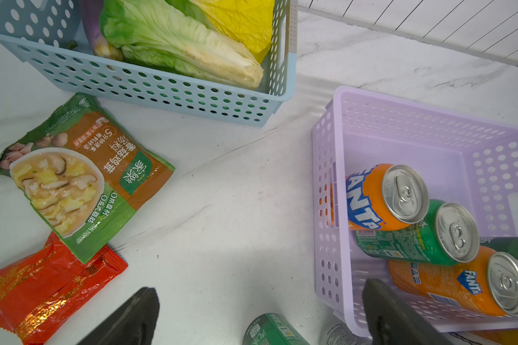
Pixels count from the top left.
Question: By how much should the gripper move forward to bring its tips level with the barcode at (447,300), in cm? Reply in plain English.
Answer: Ignoring sideways offset, the barcode at (447,300) is ahead of the fingertips along the gripper's axis by 8.3cm.

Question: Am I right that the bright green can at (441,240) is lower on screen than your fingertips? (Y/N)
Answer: N.

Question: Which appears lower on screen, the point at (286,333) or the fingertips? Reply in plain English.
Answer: The point at (286,333) is lower in the image.

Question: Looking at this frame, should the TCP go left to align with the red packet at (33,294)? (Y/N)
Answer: Y.

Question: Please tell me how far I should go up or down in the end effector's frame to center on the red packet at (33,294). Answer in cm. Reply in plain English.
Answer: For the arm to point straight at the red packet at (33,294), its up/down shift in the gripper's frame is 8.7cm down.

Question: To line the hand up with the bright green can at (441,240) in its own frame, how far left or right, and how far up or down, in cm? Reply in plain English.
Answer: The sideways and vertical offset from the gripper's axis to the bright green can at (441,240) is 18.4cm right and 5.1cm down.

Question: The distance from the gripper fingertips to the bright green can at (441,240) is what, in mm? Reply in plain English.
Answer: Measured at the fingertips, my distance to the bright green can at (441,240) is 210mm.

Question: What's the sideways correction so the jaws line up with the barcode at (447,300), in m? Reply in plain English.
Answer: The off-center distance of the barcode at (447,300) from the gripper centerline is 0.220m right.

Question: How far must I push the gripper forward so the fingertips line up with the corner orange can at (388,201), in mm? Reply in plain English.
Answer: Depth-wise, along the approach, the corner orange can at (388,201) lies in front of the fingers by 100mm.

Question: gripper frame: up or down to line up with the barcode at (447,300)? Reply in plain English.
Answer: In the gripper's own frame, the vertical direction toward the barcode at (447,300) is down.

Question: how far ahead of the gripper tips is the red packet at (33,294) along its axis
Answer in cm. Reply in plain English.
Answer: In the gripper's forward direction, the gap from the tips to the red packet at (33,294) measures 6.2cm.

